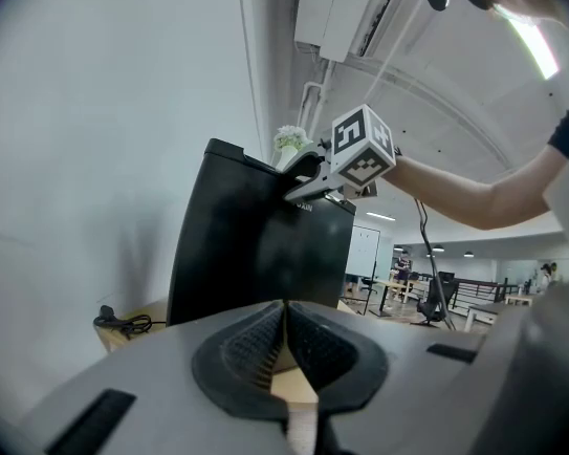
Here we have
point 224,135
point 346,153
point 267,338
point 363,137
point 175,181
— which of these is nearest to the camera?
point 267,338

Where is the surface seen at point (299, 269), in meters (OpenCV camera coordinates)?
(0.033, 0.095, 0.345)

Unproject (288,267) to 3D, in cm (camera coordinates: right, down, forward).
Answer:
(0.9, 8.6, 33.0)

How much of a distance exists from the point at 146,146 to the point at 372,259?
3.444m

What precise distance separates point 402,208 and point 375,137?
622.4 cm

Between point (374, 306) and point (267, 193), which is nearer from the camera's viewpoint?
point (267, 193)

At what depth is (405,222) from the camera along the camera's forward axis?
4.883 meters

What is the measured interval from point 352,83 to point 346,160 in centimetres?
297.3

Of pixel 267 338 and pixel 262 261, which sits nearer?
pixel 267 338

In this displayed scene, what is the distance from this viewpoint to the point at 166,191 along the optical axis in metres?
0.493

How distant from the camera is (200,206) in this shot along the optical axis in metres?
0.236

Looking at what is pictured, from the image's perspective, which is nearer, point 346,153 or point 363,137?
point 363,137

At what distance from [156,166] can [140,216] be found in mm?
171

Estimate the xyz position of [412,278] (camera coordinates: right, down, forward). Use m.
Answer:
(4.510, 1.830, 4.584)

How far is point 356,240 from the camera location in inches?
117.02

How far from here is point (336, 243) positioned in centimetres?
40.5

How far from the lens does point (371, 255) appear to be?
2.898 m

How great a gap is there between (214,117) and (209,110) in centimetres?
6.6

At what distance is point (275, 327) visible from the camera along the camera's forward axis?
0.317ft

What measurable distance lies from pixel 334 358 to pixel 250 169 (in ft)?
0.928

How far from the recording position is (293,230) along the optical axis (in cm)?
33.1

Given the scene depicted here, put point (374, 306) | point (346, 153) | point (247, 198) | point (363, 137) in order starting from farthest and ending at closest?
point (374, 306) → point (247, 198) → point (346, 153) → point (363, 137)

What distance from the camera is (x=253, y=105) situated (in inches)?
45.28
